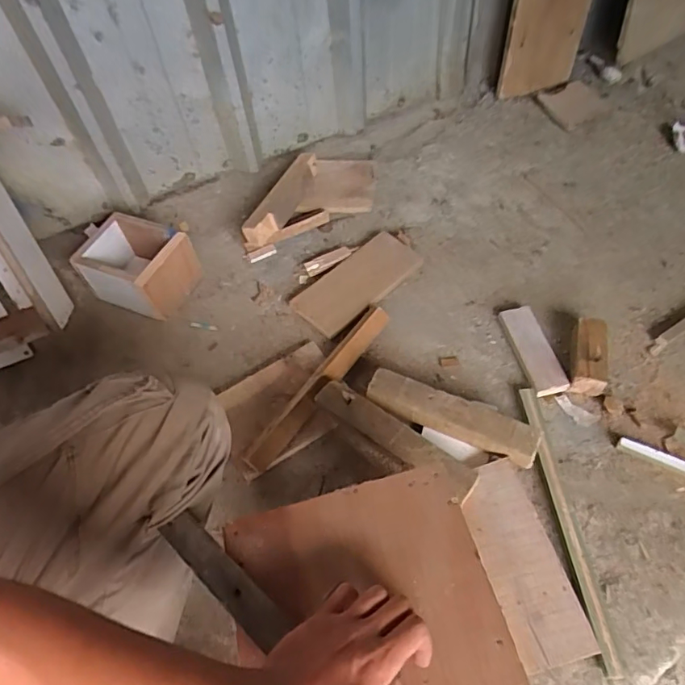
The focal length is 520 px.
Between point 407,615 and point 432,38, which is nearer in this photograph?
point 407,615

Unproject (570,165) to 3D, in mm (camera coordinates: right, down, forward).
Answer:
(466, -362, 1069)

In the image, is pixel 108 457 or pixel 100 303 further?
pixel 100 303

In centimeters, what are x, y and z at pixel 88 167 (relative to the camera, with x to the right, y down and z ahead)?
(-45.6, -31.4, 93.3)

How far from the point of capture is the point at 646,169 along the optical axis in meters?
1.05

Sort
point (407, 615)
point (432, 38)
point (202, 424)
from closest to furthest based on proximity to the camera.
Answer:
point (407, 615), point (202, 424), point (432, 38)

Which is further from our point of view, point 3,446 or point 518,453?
point 518,453

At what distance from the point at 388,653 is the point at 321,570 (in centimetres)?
11.3

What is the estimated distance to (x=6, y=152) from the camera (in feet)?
2.86

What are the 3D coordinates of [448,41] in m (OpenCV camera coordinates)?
(0.233, -0.665, 1.150)

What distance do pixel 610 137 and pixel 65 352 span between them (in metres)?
1.16

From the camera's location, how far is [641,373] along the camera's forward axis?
798 mm

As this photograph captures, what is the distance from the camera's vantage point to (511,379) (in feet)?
2.64

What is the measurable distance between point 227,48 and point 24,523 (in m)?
0.84

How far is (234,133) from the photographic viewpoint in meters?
1.04

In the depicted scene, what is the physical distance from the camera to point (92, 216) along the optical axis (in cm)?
99.7

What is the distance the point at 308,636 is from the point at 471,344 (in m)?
0.55

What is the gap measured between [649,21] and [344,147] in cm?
74.2

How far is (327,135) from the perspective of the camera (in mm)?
1149

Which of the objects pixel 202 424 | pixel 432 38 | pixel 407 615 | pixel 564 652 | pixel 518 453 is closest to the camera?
pixel 407 615

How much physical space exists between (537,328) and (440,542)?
1.509ft

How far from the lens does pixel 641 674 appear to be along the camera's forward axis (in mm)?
592

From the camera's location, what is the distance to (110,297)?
2.954 feet
